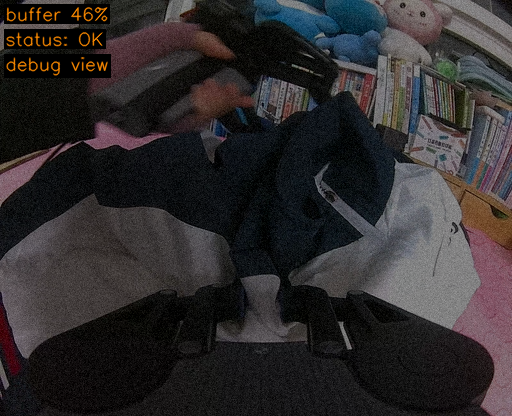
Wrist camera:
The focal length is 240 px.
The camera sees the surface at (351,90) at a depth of 0.426 metres.
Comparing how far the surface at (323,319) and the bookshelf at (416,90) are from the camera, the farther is the bookshelf at (416,90).
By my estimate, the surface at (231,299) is 0.093 metres from the camera.
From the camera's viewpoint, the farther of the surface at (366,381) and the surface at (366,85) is the surface at (366,85).
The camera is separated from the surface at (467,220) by 0.373 metres.
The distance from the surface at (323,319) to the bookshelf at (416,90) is 0.551 metres.
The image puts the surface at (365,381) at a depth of 0.041 metres.
